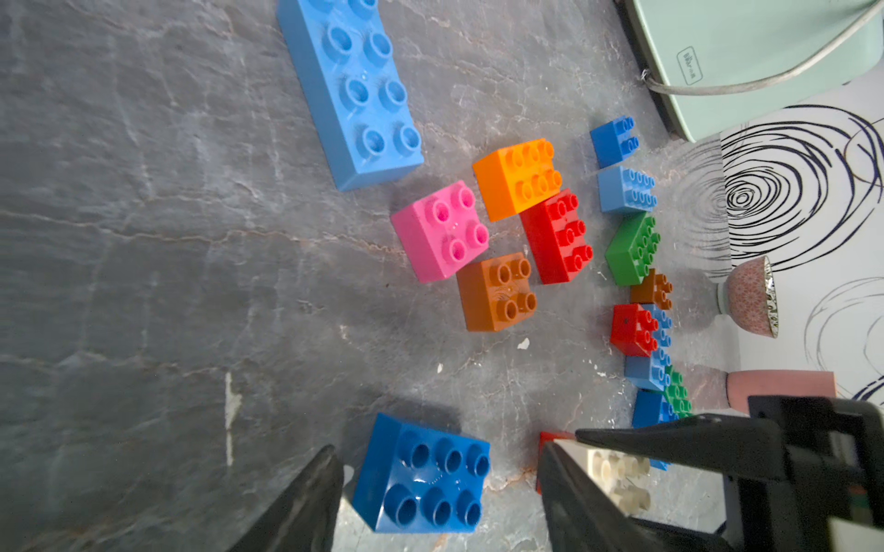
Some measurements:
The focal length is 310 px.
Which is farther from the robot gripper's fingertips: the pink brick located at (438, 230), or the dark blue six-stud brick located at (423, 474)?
the pink brick
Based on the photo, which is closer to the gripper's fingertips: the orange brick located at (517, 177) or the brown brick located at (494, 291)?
the brown brick
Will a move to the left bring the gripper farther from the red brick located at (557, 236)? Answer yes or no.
yes
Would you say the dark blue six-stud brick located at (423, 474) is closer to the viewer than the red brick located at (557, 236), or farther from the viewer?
closer
